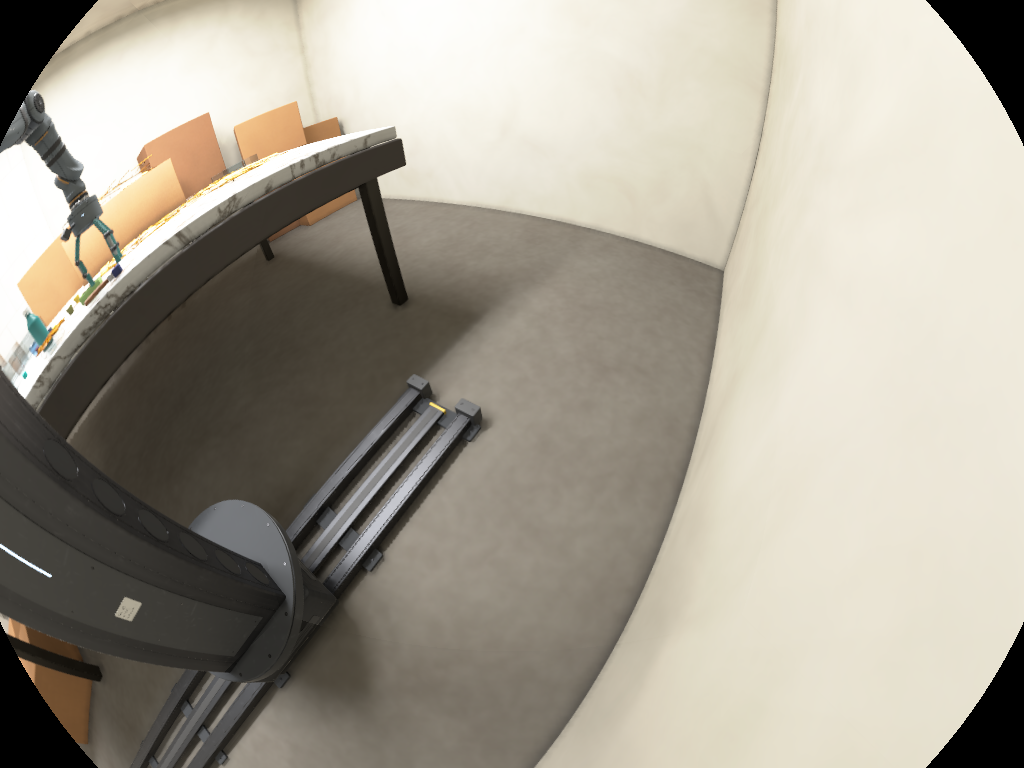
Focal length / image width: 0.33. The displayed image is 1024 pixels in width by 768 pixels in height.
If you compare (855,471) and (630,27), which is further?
(630,27)

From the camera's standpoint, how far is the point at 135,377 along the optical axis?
4.238 ft

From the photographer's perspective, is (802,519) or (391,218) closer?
(802,519)

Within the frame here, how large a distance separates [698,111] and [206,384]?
105.80 inches

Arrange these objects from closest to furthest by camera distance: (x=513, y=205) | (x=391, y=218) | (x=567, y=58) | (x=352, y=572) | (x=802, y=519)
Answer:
(x=802, y=519)
(x=352, y=572)
(x=567, y=58)
(x=513, y=205)
(x=391, y=218)

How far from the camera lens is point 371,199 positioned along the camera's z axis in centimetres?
103.8

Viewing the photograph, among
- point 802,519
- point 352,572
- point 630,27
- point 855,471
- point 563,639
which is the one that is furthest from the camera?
point 630,27

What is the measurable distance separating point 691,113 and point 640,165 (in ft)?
1.346

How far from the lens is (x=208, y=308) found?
1.673 meters

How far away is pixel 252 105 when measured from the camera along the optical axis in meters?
1.537

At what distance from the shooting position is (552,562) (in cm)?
74.2

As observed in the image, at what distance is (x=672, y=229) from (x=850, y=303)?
1610mm

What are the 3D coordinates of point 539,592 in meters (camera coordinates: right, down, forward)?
(0.065, 0.490, 0.695)

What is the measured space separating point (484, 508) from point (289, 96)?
3.552 meters

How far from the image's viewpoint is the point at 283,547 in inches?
20.84

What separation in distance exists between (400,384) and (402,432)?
20.0cm

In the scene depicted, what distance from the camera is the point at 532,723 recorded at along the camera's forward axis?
0.481 m

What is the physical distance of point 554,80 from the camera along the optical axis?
4.181 ft

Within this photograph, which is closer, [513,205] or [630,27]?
[630,27]

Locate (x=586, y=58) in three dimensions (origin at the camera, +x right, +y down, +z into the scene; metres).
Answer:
(0.369, -1.613, 1.107)

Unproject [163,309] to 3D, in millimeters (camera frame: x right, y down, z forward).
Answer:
(-840, -180, 496)

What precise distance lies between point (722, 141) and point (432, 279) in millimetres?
1582

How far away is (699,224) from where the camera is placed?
4.834ft
